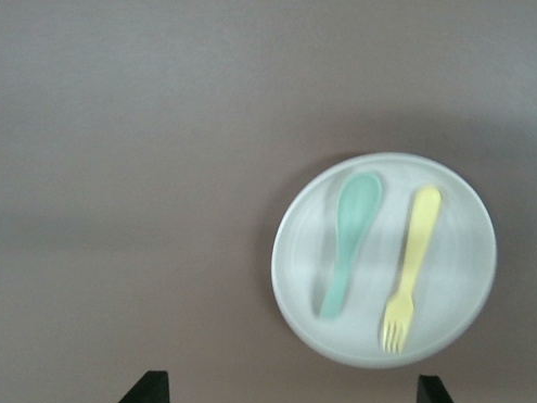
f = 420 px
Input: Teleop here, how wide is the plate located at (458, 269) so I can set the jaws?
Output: 20.2 centimetres, roughly.
